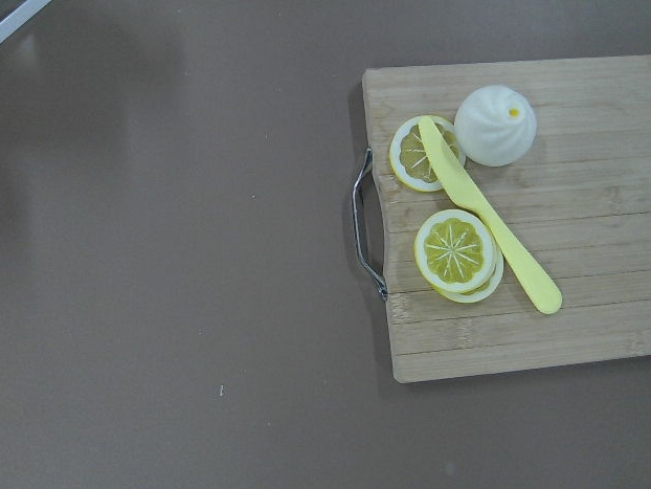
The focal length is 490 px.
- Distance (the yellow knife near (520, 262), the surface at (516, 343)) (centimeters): 6.1
